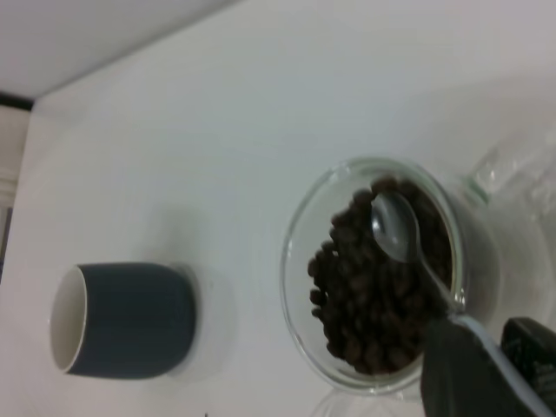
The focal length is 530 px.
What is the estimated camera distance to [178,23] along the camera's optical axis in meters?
0.510

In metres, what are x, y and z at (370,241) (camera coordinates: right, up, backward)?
(0.037, -0.011, -0.203)

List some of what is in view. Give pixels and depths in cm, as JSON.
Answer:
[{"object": "blue spoon", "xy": [394, 226], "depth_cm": 19.0}]

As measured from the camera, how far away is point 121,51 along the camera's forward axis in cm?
61.2

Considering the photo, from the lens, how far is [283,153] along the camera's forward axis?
360mm

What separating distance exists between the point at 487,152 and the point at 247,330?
0.197 meters

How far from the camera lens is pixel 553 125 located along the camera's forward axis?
222mm

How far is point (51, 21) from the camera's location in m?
0.564

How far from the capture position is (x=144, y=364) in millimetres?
390

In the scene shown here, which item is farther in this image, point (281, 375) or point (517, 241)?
point (281, 375)

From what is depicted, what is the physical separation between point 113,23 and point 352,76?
0.324 meters

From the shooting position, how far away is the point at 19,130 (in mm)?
912

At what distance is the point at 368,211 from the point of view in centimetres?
20.8

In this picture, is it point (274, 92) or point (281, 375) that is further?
point (274, 92)

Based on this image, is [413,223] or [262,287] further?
[262,287]

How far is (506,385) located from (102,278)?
0.327 metres

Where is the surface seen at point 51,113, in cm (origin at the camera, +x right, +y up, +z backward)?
(-33.7, 15.2, -81.1)

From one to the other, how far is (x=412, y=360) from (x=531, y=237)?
8.1 cm
